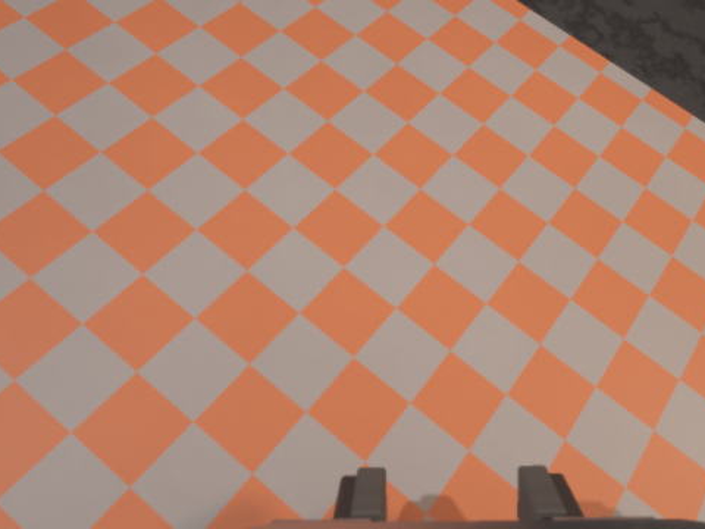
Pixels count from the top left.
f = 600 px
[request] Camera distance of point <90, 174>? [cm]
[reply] 20.7
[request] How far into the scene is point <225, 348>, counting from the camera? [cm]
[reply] 18.4
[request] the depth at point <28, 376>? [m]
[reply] 0.174
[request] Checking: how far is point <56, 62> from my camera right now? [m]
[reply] 0.228
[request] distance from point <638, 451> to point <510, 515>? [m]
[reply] 0.049
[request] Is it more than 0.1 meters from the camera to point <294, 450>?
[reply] Yes
